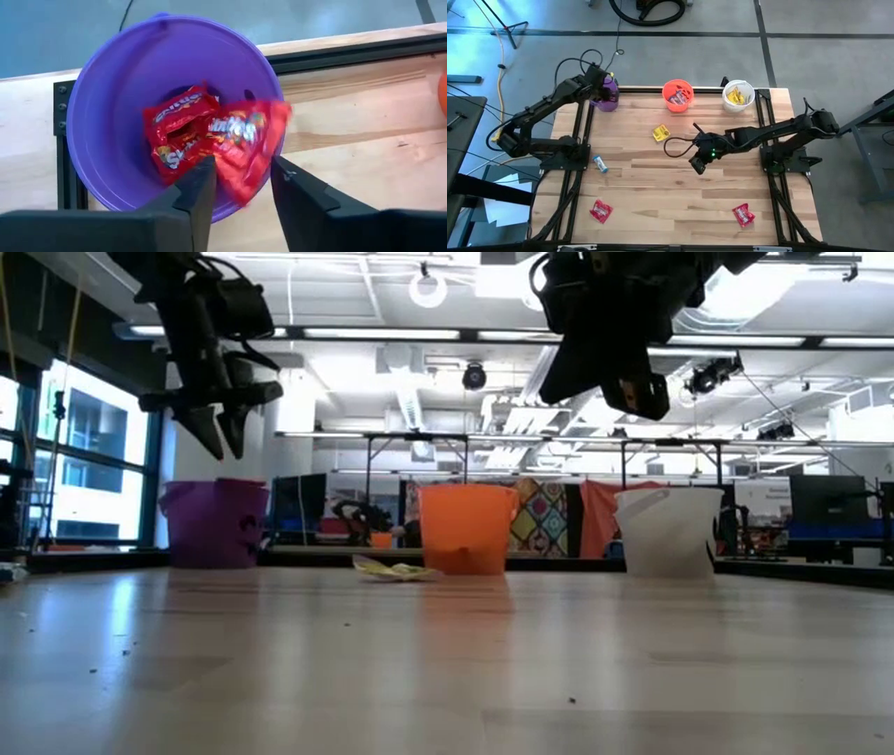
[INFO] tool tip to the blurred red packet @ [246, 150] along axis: 39 millimetres
